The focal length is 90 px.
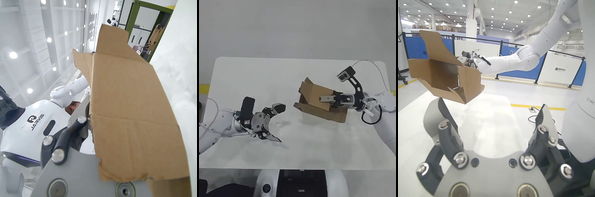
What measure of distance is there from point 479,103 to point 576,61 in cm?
401.0

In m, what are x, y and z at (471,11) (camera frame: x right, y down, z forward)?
(-1.133, -3.968, 3.844)

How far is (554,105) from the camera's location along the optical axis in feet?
6.782

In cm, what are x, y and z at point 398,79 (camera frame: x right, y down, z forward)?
(-224.7, -43.9, 185.5)

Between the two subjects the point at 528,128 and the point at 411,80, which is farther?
the point at 411,80

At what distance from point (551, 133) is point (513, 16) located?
7229 millimetres

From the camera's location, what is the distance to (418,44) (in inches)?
98.91

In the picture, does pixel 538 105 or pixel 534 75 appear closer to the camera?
pixel 538 105

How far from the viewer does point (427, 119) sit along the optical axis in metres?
0.075

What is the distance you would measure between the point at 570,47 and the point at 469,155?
6206 mm

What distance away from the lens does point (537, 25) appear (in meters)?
5.211

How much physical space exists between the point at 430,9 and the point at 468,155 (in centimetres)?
669.8

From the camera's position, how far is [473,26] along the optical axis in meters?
3.760

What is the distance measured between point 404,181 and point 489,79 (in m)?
3.109

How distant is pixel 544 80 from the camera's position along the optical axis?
340.0 cm

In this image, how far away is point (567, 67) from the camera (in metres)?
3.114

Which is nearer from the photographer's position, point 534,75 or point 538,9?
point 534,75

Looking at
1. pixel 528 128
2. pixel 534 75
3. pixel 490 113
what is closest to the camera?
pixel 490 113

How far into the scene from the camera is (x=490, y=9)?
4.790 m

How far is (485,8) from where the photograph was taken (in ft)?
15.555

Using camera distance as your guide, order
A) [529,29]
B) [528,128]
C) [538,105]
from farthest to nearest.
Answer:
[529,29] → [538,105] → [528,128]

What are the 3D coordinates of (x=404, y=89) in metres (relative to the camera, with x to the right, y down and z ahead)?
(-1.952, -0.187, 1.738)

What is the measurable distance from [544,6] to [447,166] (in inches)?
260.14
